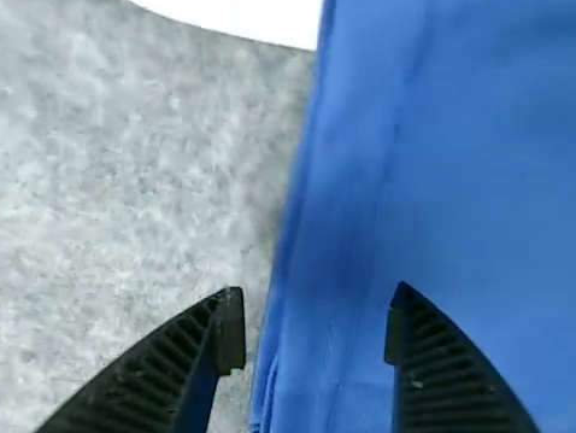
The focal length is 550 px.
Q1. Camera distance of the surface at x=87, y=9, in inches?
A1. 4.5 in

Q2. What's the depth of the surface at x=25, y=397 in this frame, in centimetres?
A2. 15.7 cm

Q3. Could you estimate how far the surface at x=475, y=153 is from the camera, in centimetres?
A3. 13.0 cm

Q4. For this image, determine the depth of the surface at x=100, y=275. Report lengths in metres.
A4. 0.141 m

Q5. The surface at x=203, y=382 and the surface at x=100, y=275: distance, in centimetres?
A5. 5.0 cm

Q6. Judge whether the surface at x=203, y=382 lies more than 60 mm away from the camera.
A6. yes

